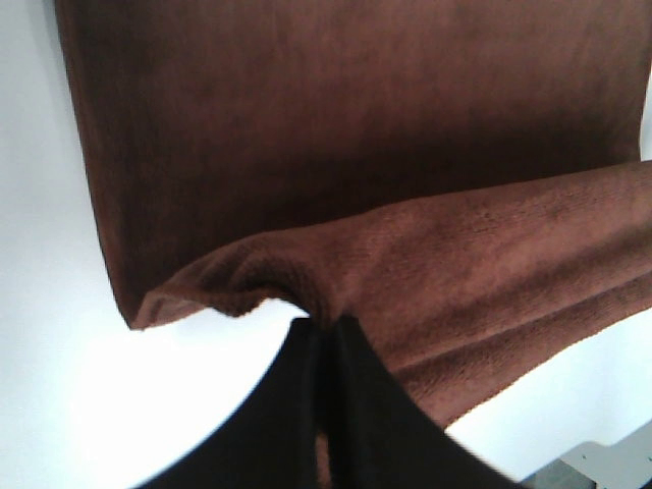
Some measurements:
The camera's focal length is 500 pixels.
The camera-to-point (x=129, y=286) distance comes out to 17.7 cm.
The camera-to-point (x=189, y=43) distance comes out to 16.8 cm.
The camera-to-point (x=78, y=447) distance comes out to 18.4 cm.
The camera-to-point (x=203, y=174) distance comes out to 18.1 cm.
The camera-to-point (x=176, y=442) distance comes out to 20.4 cm.
